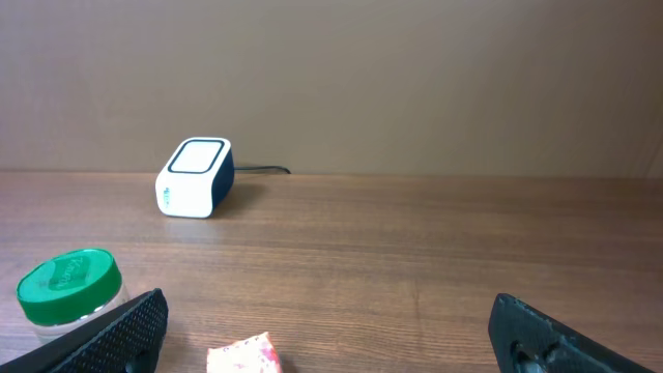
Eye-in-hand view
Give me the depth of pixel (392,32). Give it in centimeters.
51.7 cm from the camera.
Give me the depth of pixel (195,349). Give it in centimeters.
29.7 cm from the camera.
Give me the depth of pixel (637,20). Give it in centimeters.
48.5 cm from the camera.
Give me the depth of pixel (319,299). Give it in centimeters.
34.9 cm from the camera.
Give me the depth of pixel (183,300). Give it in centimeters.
35.2 cm from the camera.
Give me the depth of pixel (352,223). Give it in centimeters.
48.1 cm from the camera.
